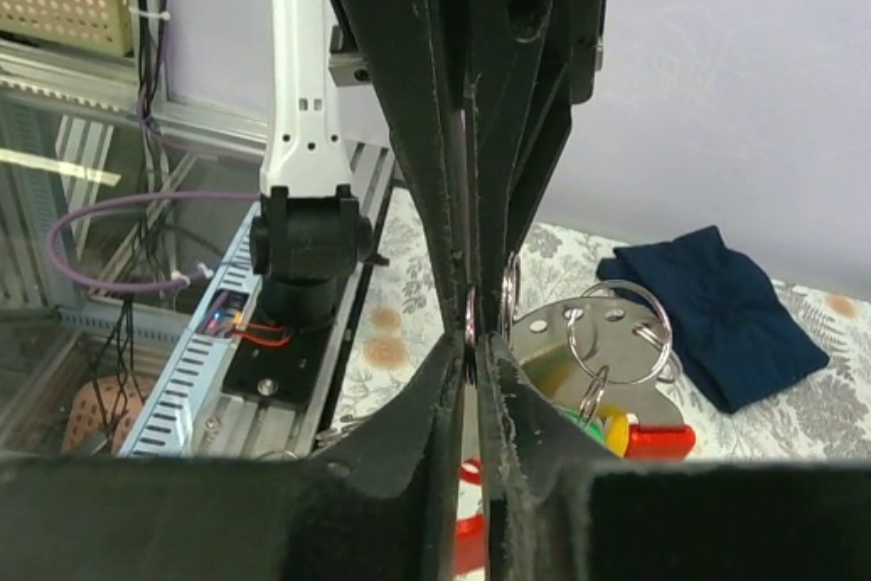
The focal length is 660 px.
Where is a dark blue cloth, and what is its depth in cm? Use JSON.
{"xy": [742, 347], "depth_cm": 67.1}
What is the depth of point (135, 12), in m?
0.71
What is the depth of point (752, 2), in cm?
68.8
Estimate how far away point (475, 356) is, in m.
0.14
